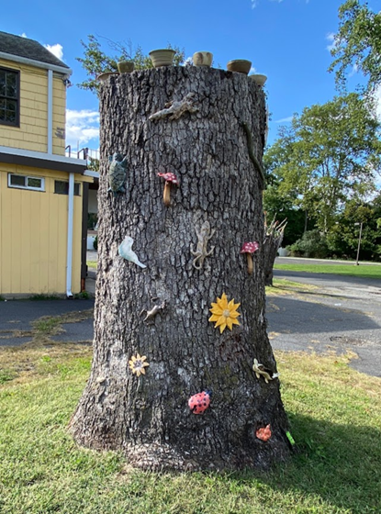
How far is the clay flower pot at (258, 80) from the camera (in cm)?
214.6
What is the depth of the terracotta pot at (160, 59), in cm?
199.0
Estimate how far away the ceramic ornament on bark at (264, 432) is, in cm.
199.0
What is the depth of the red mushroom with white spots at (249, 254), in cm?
208.3
